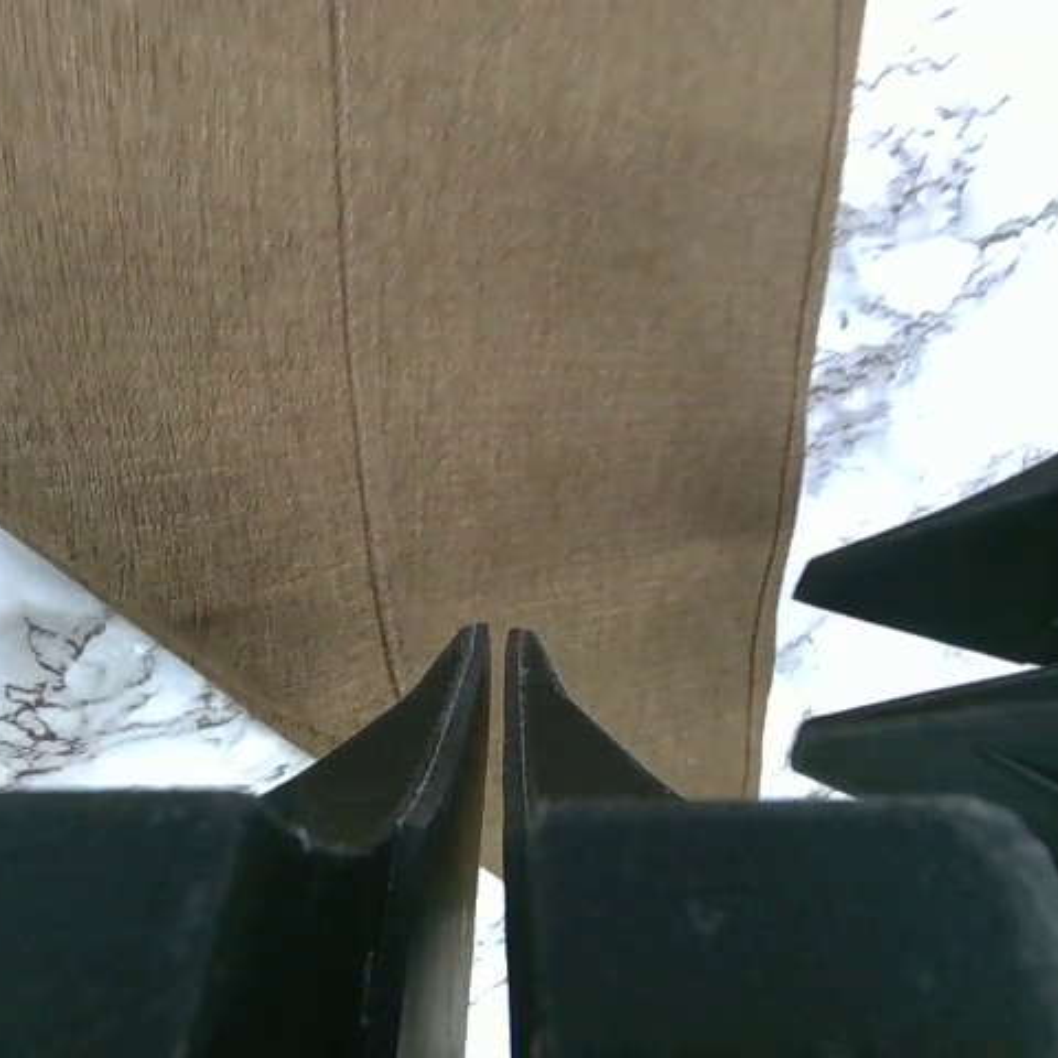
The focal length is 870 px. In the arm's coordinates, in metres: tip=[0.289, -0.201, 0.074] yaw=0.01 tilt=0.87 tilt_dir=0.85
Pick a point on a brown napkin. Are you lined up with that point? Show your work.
Brown napkin: at (364, 329)
Going straight down, the gripper lands at: (346, 570)
Error right in the image ≈ 0.007 m
Error up in the image ≈ 0.052 m
Image right, in the arm's axes = (cos(yaw), sin(yaw)) = (cos(0.01), sin(0.01)) = (1.000, 0.010)
Image up, in the arm's axes = (-sin(yaw), cos(yaw)) = (-0.010, 1.000)
Move = error right · image right + error up · image up = 0.007 · (1.000, 0.010) + 0.052 · (-0.010, 1.000) = (0.006, 0.052) m
Target = tip + move = (0.289, -0.201) + (0.006, 0.052) = (0.295, -0.149) m
Distance to move = √(0.006² + 0.052²) = 0.052 m
Lined up (within 0.02 m)? 0.052 ≥ 0.02, so no
